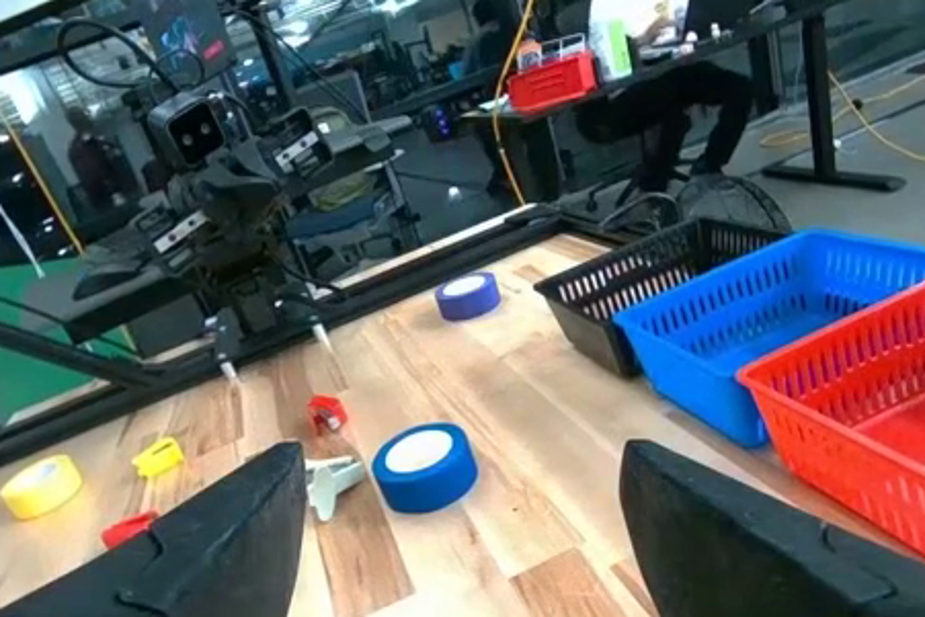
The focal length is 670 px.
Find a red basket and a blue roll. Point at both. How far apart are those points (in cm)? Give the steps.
Red basket: at (905, 400), depth ≈ 33.3 cm
Blue roll: at (423, 466), depth ≈ 39.4 cm
Gap across the image ≈ 24.7 cm
Depth gap = 39.4 - 33.3 = 6.1 cm
Straight-line distance = sqrt(gap across the image^2 + depth gap^2) = sqrt(24.7^2 + 6.1^2) = 25.4 cm
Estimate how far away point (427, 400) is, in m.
0.524
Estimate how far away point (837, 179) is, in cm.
294.8
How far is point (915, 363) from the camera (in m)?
0.330
